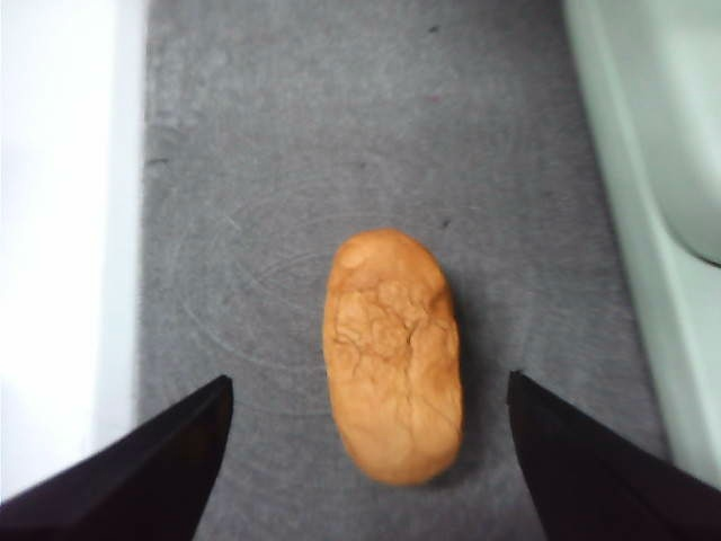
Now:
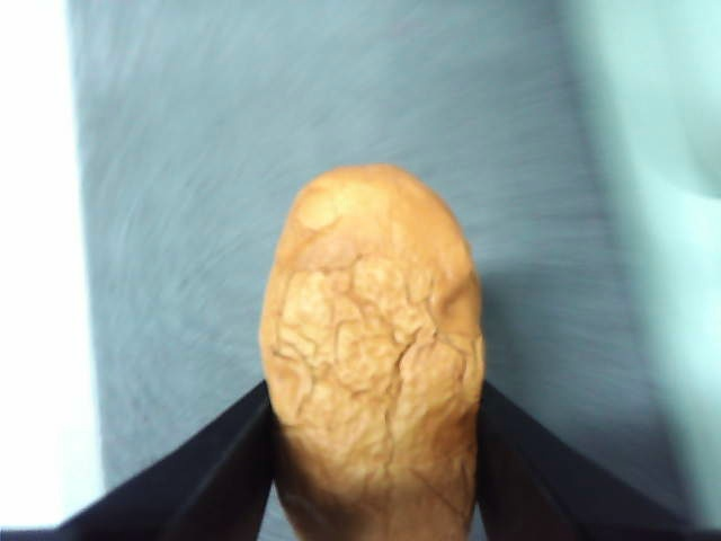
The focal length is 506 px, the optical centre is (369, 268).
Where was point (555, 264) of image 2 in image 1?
[571, 321]
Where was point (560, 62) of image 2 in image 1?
[586, 143]
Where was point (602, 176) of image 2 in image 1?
[617, 246]
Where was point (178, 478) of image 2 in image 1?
on the gripper
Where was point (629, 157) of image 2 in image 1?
[643, 233]
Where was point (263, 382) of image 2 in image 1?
on the gripper
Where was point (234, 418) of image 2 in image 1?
on the gripper
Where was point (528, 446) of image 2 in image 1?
on the gripper
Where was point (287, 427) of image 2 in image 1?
moved
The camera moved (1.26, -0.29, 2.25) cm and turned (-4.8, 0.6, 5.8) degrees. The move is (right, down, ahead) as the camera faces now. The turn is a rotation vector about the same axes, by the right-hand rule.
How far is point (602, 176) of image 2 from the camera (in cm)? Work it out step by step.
Same point in image 1: (617, 246)
Lens distortion: small
Without the rotation = (617, 246) rotated by (4.8, -0.6, -5.8) degrees = (607, 179)
Disparity in x = 607 - 602 = 5 px, too small to triangulate
Depth ~ 21.0 cm
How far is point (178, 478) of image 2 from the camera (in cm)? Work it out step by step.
Same point in image 1: it moves with the camera, so can't triangulate
Depth ~ 7.8 cm
